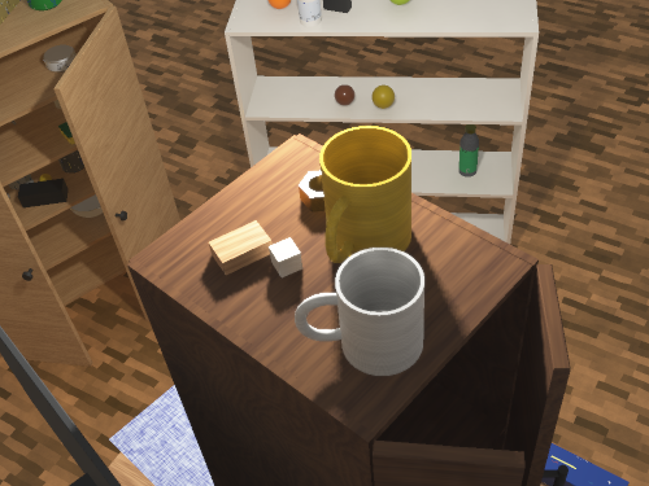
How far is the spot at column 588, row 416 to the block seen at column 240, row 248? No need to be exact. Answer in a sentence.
The spot at column 588, row 416 and the block seen at column 240, row 248 sit about 1.7 meters from each other.
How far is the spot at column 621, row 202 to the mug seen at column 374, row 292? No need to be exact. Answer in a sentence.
The spot at column 621, row 202 and the mug seen at column 374, row 292 sit about 2.2 meters from each other.
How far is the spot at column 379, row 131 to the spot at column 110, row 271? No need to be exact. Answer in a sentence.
The spot at column 379, row 131 and the spot at column 110, row 271 sit about 2.0 meters from each other.
